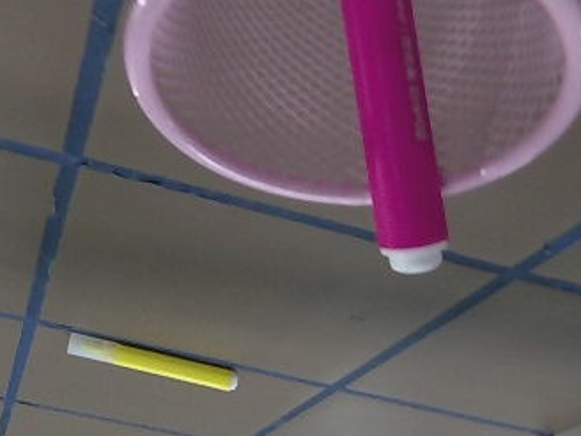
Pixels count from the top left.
Question: Report the depth value at the surface at [75, 279]. Report lengths in inches. A rough figure will do. Answer in JSON.
Answer: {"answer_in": 20}

Question: What is the direct line distance between the surface at [479, 236] and the surface at [75, 279], in inches? A rough figure will do. Answer in JSON.
Answer: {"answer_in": 10}

Question: How far from the camera would you say the surface at [245, 43] is, in inches? A rough figure will do. Answer in JSON.
Answer: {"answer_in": 8}

Question: Which one is closer to the lens, the surface at [211, 6] or the surface at [479, 236], in this image? Answer in JSON.
Answer: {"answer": "surface at [211, 6]"}

Question: Give me the depth of the surface at [325, 153]. Report lengths in inches. A rough figure will do. Answer in JSON.
Answer: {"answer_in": 8}

Question: need distance the surface at [18, 107] to the surface at [325, 153]
Report lengths in inches. A rough figure will do. Answer in JSON.
Answer: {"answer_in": 8}

Question: In three-dimensional space, how far apart are the surface at [89, 172] and the surface at [211, 6], in inches? A rough figure will do. Answer in JSON.
Answer: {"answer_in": 8}

